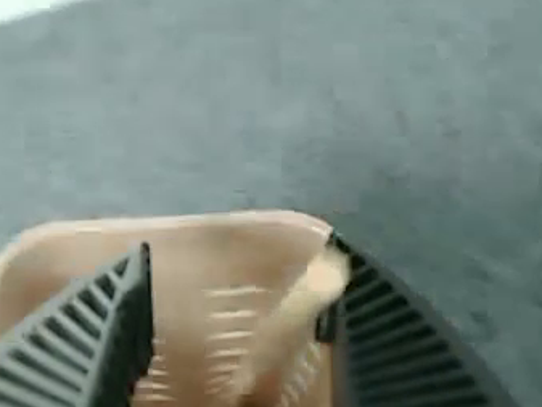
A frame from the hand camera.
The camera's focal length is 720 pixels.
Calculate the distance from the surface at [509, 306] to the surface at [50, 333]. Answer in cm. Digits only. 20.5
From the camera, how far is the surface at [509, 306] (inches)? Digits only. 10.6
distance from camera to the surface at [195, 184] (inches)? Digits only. 12.5
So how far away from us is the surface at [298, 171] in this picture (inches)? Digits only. 12.2
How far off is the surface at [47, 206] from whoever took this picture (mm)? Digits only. 328
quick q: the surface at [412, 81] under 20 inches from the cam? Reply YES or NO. YES.
